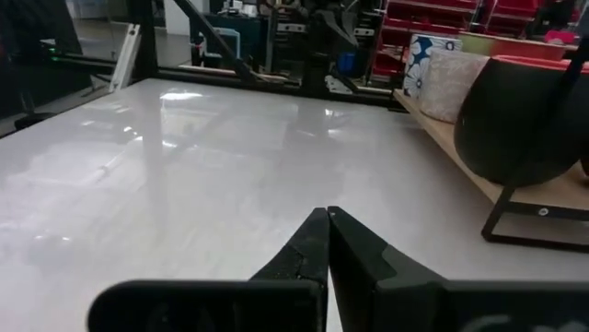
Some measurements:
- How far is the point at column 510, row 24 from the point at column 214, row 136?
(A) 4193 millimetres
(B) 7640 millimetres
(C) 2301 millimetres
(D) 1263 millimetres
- A
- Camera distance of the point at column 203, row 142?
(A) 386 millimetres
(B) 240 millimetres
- A
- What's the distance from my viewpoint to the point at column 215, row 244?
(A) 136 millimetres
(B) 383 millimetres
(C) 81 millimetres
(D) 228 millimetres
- D
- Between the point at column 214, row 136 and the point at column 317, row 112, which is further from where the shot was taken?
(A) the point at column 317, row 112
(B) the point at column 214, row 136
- A
